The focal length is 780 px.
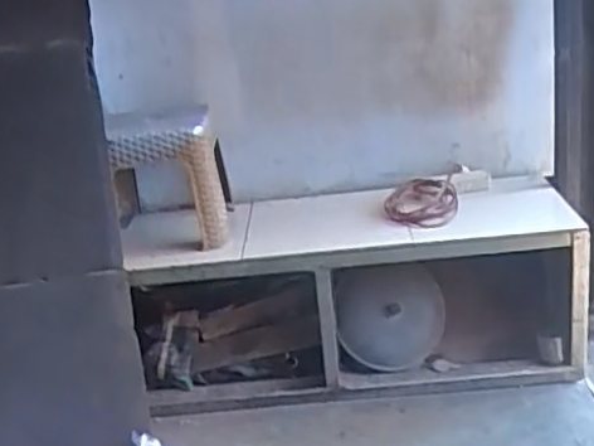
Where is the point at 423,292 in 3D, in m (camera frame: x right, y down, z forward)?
(0.294, 0.162, 1.818)

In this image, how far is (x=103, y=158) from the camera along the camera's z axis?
5.068 ft

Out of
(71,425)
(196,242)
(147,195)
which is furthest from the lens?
(147,195)

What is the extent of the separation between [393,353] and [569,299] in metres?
0.42

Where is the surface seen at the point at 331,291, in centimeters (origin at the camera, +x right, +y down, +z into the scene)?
(7.7, 15.2, 174.2)

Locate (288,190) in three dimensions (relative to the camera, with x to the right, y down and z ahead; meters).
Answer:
(-0.020, -0.079, 1.943)

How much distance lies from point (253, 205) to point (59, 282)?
1.923 ft

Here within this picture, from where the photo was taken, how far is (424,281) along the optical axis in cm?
181.1

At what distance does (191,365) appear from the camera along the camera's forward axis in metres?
1.86

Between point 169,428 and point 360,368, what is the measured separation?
463 millimetres

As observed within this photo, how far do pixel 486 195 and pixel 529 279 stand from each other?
0.852ft

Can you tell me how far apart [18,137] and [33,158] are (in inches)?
1.84

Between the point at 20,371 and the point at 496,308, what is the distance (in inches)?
41.45

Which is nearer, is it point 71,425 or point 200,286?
point 71,425

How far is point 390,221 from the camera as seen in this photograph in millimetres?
1786

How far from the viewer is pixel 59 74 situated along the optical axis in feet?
4.73

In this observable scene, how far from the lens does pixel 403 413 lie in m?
1.78

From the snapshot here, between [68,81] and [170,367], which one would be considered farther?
[170,367]

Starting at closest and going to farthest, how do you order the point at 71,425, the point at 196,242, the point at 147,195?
the point at 71,425, the point at 196,242, the point at 147,195

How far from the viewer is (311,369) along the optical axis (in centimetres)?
183.1

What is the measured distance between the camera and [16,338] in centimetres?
143.4

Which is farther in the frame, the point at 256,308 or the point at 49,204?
the point at 256,308

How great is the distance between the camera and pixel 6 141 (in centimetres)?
142.0
